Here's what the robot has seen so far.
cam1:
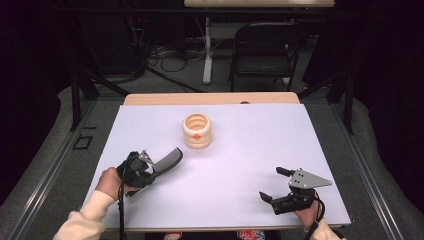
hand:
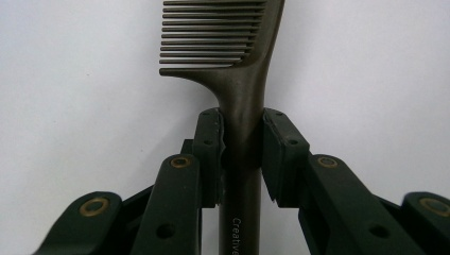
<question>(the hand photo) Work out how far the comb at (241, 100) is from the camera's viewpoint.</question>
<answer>8.7 centimeters.</answer>
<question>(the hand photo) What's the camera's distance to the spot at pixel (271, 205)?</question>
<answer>12.8 centimeters.</answer>
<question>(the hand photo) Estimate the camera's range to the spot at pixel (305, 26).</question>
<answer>13.1 centimeters.</answer>
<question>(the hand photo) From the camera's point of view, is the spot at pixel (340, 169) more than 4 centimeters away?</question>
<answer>Yes.</answer>
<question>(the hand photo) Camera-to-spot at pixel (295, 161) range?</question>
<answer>7.4 centimeters.</answer>
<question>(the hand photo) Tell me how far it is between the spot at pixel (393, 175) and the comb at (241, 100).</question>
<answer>10.2 centimeters.</answer>
